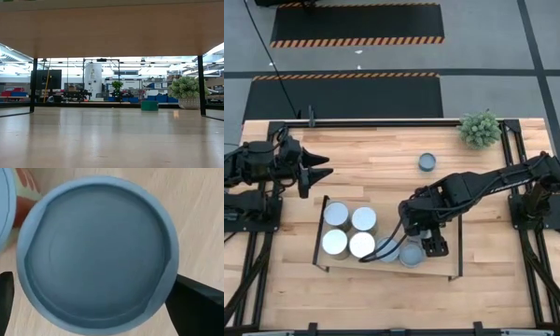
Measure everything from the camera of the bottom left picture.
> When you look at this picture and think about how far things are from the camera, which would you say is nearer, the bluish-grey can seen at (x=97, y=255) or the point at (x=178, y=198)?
The bluish-grey can seen at (x=97, y=255)
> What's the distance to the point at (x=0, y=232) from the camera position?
3.7 in
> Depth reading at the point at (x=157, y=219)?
3.8 in
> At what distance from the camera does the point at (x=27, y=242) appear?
3.5 in
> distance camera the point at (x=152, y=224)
3.9 in
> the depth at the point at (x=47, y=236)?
3.7 in
